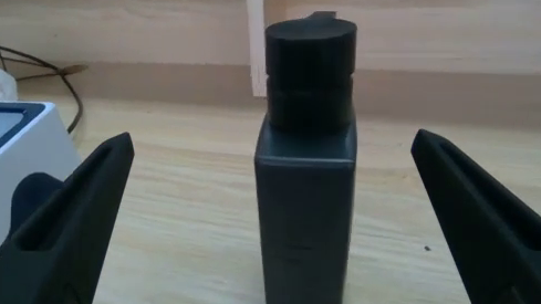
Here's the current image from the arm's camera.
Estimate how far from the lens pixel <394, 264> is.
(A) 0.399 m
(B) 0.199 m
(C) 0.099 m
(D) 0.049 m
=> (B)
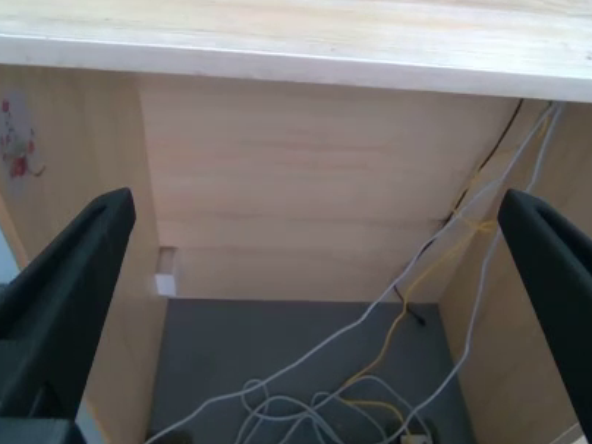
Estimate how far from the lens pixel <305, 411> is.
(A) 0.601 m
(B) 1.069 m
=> (B)
